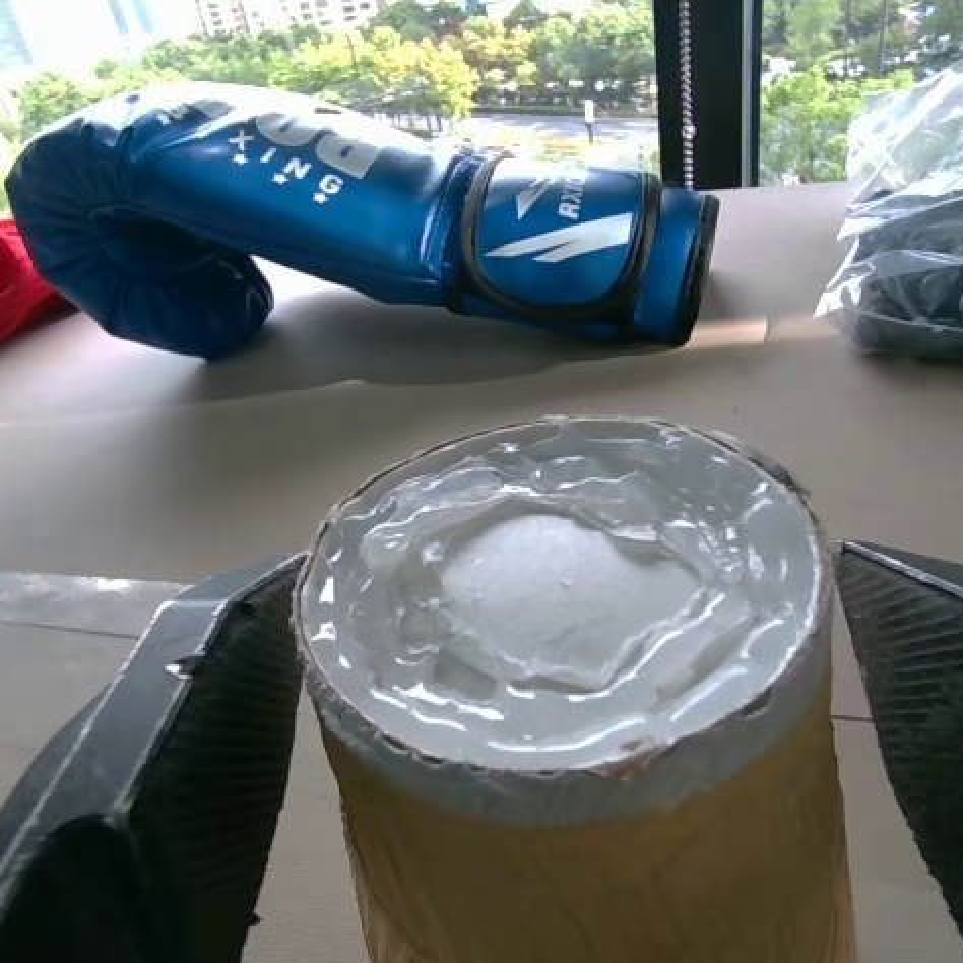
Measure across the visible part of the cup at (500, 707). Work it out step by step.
Real span ≈ 4.8 cm
Edge pixels: (317, 719), (832, 687)
Apparent span = √((832 − 317)² + (719 − 687)²) = 516 px
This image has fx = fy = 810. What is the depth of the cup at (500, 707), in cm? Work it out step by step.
Depth = focal length × real span / apparent span = 810 × 4.8 / 516 = 7.5 cm
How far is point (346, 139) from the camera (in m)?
0.291
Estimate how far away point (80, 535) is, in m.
0.253
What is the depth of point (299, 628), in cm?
7.8
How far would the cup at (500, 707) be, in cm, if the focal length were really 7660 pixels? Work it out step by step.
Depth = focal length × real span / apparent span = 7660 × 4.8 / 516 = 71.3 cm
